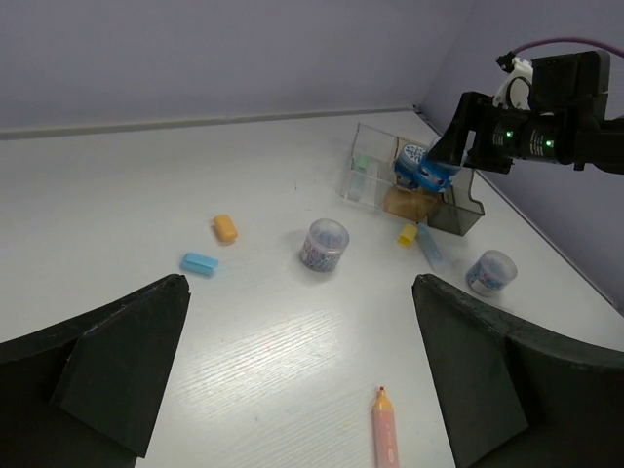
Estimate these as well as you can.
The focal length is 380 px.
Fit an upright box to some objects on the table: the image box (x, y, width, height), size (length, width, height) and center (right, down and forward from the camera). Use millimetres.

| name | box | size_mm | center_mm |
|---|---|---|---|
| clear plastic jar | [299, 218, 50, 54] | [55, 52, 54] | [15, 21, 543] |
| orange block | [214, 214, 24, 28] | [42, 24, 15] | [-124, -5, 542] |

